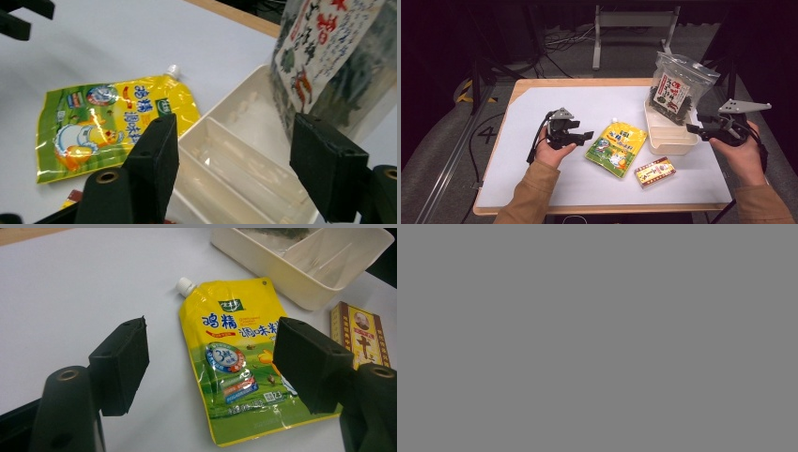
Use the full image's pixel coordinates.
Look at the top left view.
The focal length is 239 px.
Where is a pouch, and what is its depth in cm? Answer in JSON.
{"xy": [108, 119], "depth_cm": 31.6}
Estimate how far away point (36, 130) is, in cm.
29.6
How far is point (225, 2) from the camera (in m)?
1.73
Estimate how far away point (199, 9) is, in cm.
52.4
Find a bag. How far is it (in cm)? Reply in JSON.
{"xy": [344, 48], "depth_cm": 16.8}
